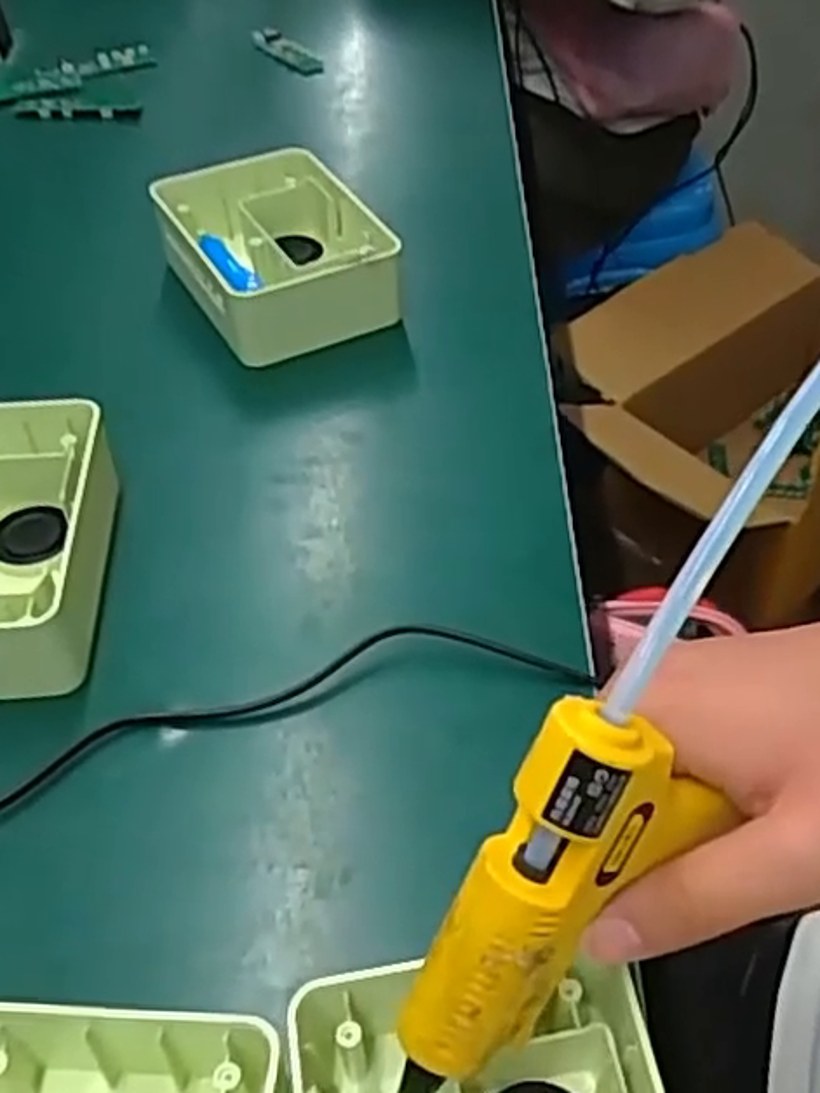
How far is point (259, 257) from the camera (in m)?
0.621
